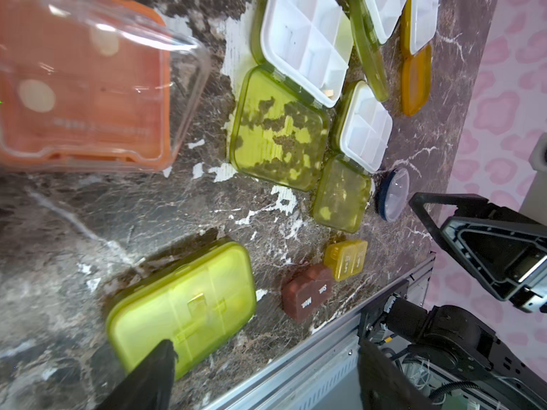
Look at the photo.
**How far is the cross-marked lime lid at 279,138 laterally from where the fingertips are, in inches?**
Right: 0.5 in.

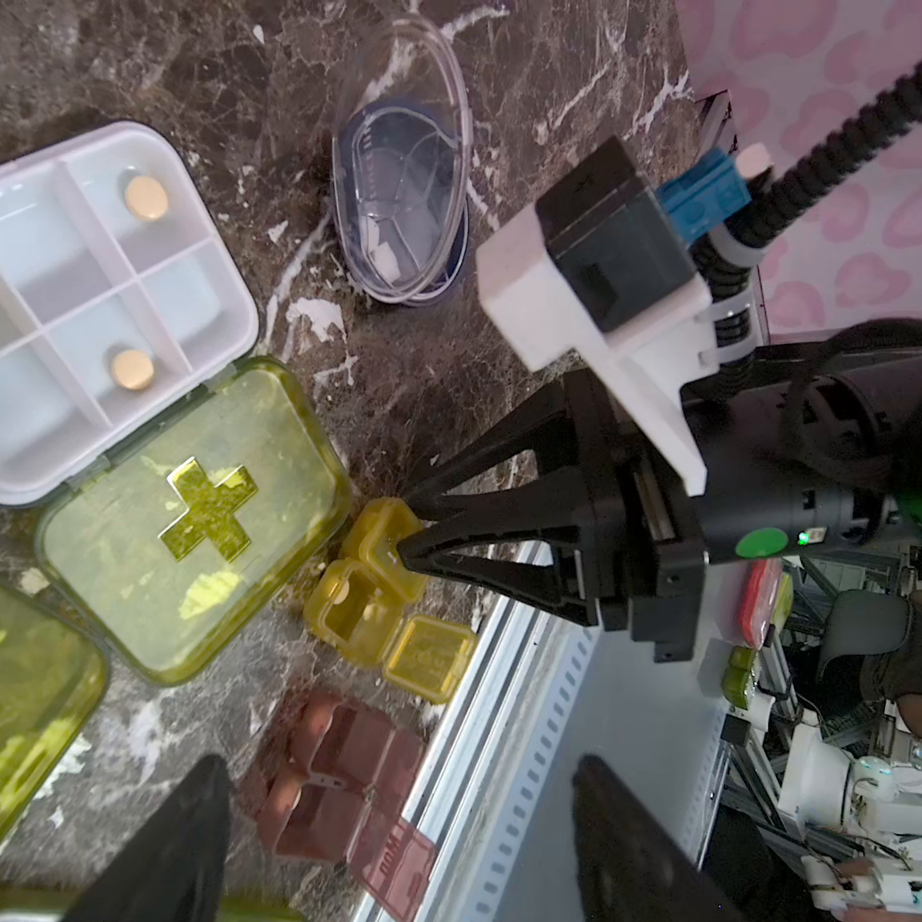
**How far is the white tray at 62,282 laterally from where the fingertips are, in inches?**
Left: 3.5 in.

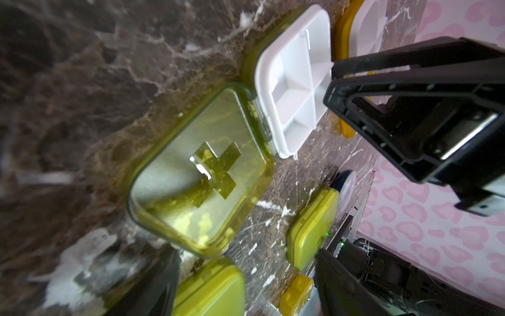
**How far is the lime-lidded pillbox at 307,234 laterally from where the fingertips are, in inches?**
Right: 2.7 in.

